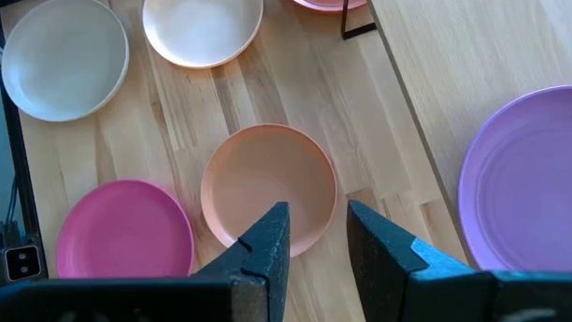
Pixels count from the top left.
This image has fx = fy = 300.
**Looking at this photo, what's the depth of pixel (548, 172)?**
25.9 centimetres

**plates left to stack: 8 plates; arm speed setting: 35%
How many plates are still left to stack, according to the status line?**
There are 8 plates left to stack.

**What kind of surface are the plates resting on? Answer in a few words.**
A light wooden surface

**Does pixel (350, 91) appear closer to the camera than pixel (530, 244) in this picture?**
nope

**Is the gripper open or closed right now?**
The gripper is open.

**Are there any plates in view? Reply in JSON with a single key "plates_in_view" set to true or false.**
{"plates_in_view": true}

**distance from camera to pixel (233, 34)?**
46.7 centimetres

**how much deeper in the frame is the tan-pink plate at (265, 184) than the purple plate at (534, 181)**
17.3 centimetres

